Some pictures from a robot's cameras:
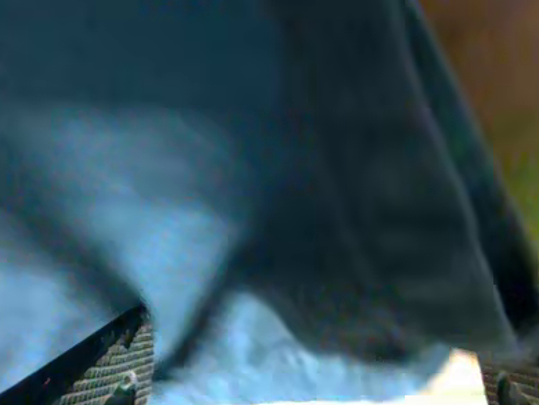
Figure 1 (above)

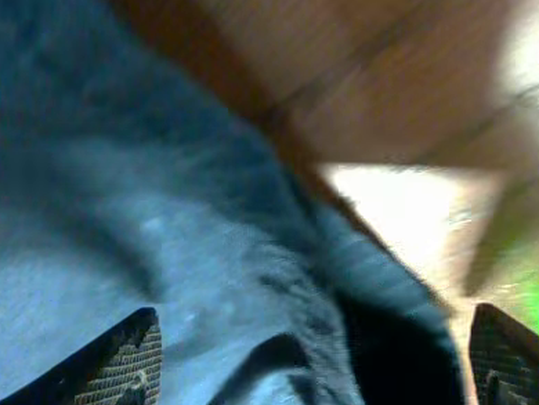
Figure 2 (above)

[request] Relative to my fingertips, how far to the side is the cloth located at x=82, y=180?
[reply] 4.2 cm to the left
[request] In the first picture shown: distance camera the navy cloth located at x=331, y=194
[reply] about 7.0 cm
